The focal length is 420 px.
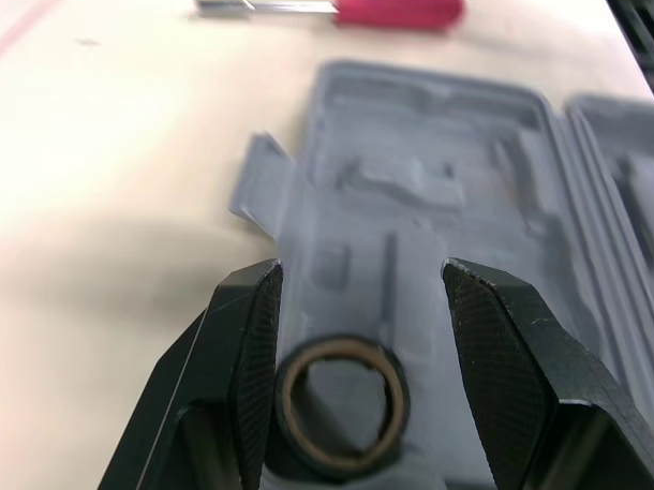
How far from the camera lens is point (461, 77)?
217mm

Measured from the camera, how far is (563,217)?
177 mm

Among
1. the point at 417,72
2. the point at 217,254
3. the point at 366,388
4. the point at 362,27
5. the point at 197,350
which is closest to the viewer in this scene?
the point at 197,350

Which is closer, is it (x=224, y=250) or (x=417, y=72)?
(x=224, y=250)

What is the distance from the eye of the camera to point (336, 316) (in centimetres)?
14.8

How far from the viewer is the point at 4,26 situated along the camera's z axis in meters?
0.263

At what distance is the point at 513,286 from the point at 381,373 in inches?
2.83

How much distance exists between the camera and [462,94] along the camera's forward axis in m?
0.217

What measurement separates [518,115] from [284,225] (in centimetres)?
14.3

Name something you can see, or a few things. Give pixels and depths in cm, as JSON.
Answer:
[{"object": "black tape roll", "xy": [341, 407], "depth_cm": 13.0}]

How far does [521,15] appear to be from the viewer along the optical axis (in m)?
0.305

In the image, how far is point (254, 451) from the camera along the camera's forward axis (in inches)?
2.65

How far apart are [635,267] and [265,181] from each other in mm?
147

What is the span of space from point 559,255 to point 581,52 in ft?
0.625

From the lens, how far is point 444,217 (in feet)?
0.590

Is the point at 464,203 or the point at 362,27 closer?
the point at 464,203

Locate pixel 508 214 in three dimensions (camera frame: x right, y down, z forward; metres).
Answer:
(0.079, -0.013, 0.182)

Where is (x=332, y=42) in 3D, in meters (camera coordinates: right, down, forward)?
(0.004, -0.130, 0.266)
